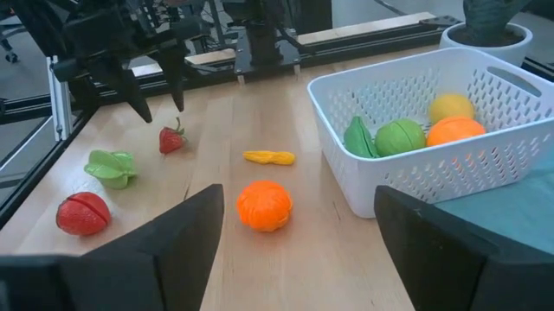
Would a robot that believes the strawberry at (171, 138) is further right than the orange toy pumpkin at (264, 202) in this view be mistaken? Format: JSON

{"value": "yes"}

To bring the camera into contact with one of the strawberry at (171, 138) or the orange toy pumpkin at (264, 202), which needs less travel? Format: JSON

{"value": "the orange toy pumpkin"}

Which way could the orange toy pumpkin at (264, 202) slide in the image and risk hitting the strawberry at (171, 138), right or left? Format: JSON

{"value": "left"}

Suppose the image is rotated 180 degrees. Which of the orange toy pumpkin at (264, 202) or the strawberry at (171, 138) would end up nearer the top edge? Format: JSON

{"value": "the orange toy pumpkin"}

